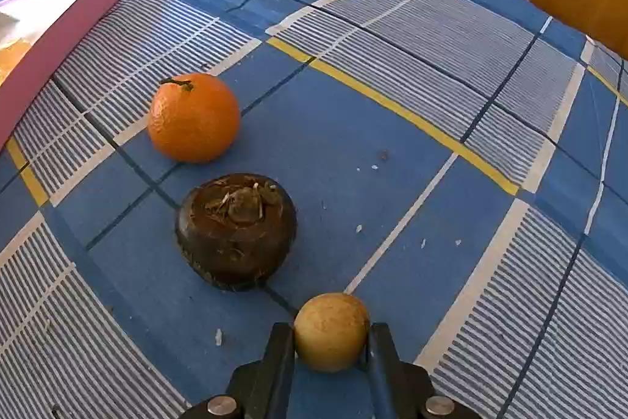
The small tan round fruit at (331, 324) and the orange at (192, 117) differ in depth, and the closer of them is the small tan round fruit.
The width across the small tan round fruit at (331, 324) works out to 2.3 cm.
Edge to edge, the dark brown round fruit at (237, 222) spans 4.3 cm.
The dark brown round fruit at (237, 222) appears at a camera distance of 12.7 cm.
